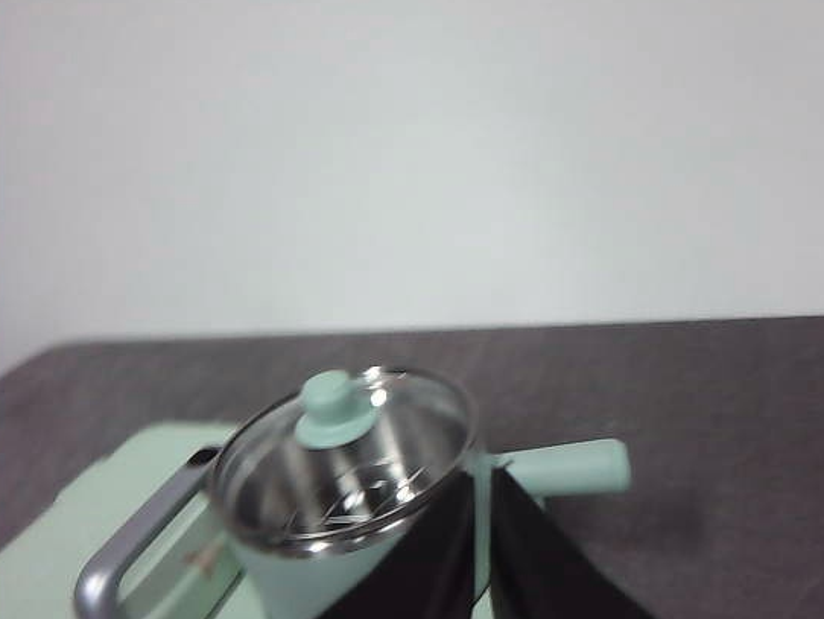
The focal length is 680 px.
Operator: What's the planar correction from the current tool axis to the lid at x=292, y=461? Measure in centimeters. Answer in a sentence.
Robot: It's 12.0 cm left and 16.7 cm down in the gripper's frame.
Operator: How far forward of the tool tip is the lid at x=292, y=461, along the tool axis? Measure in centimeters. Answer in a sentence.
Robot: Counting only the direction the gripper points, the lid at x=292, y=461 is ahead of the jaw tips by 27.5 cm.
